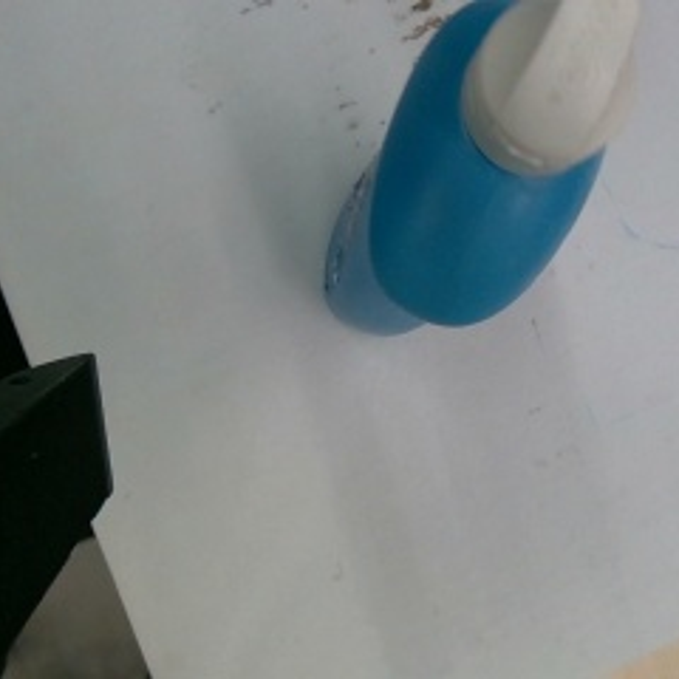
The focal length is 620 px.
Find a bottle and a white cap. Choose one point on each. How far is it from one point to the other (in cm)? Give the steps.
Bottle: at (465, 205), depth ≈ 13.6 cm
White cap: at (547, 89), depth ≈ 11.2 cm
Offset in the image plane ≈ 1.9 cm
Depth offset = 13.6 − 11.2 = 2.4 cm
Total distance = √(offset in the image plane² + depth offset²) = √(1.9² + 2.4²) = 3.1 cm
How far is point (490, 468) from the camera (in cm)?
30.9
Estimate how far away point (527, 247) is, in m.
0.143
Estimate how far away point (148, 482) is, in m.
0.289
